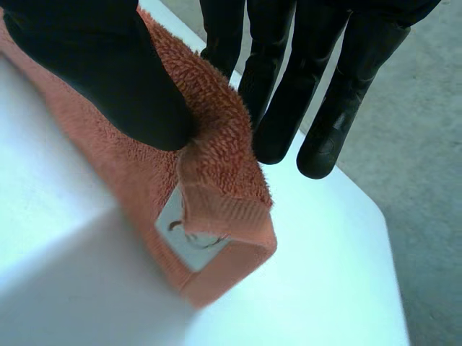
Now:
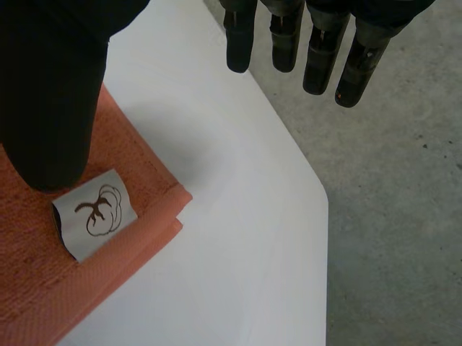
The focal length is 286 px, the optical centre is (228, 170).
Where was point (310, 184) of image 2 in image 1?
[363, 203]
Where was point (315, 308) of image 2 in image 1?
[390, 300]
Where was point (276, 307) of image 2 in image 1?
[353, 291]
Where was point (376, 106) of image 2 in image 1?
[405, 126]
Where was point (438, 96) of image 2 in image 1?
[460, 107]
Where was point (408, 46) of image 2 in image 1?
[418, 74]
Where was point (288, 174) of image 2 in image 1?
[341, 196]
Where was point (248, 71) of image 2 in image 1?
hidden
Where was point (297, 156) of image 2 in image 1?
[345, 181]
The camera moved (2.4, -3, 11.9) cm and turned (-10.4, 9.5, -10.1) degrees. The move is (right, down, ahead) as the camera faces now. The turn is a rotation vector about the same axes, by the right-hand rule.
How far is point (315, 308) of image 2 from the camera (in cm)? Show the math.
In image 1: (390, 300)
Lens distortion: small
With the camera's turn undone = (390, 300) rotated by (10.4, -9.5, 10.1) degrees = (307, 254)
Shift in y = 254 − 308 = -54 px
Pixels from centre = 254 − 170 = 84 px
Depth = (focal length × move down − pixels from centre × move ahead) ÷ shift = (286 × (-3) − 84 × 11.9) ÷ (-54) = (-858 − 999.6) ÷ (-54) = -1857.6 ÷ (-54) = 34.4 cm
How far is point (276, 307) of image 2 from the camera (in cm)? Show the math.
In image 1: (353, 291)
Lens distortion: small
With the camera's turn undone = (353, 291) rotated by (10.4, -9.5, 10.1) degrees = (278, 243)
Shift in y = 243 − 307 = -64 px
Pixels from centre = 243 − 170 = 73 px
Depth = (focal length × move down − pixels from centre × move ahead) ÷ shift = (286 × (-3) − 73 × 11.9) ÷ (-64) = (-858 − 868.7) ÷ (-64) = -1726.7 ÷ (-64) = 27.0 cm
